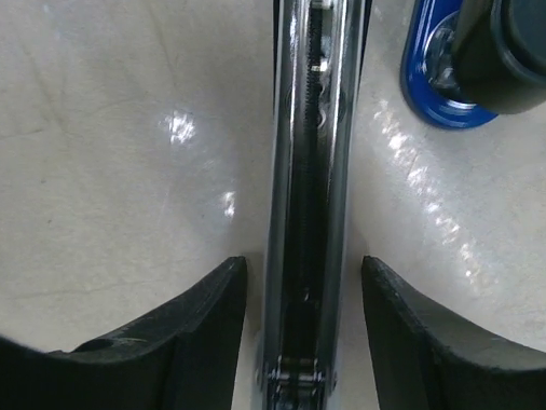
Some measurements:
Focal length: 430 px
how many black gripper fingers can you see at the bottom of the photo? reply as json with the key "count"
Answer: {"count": 2}
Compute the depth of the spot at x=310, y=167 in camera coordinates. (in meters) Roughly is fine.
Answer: 0.12
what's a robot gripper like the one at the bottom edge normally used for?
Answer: it's used for grabbing and holding things.
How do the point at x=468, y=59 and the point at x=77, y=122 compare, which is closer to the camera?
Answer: point at x=468, y=59
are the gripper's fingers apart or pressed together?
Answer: apart
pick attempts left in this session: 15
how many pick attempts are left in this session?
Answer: there are 15 pick attempts left in this session.
